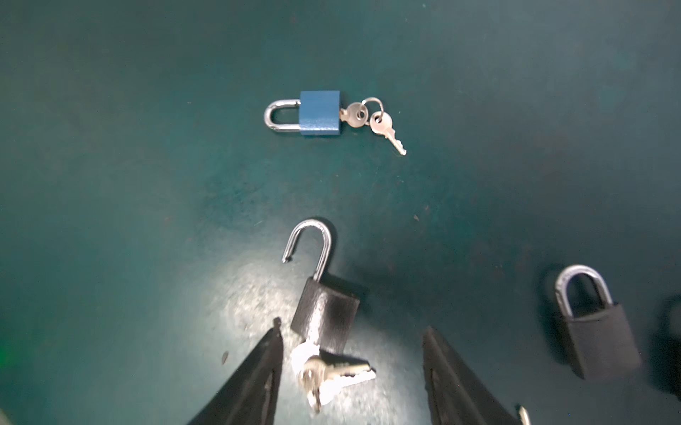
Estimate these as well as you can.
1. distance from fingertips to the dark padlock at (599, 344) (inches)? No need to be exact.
5 inches
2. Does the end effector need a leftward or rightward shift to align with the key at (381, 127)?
right
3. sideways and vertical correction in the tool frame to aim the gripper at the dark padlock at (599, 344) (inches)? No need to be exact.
5 inches to the right / 1 inch down
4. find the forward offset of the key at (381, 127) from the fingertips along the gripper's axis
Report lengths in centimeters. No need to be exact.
9 centimeters
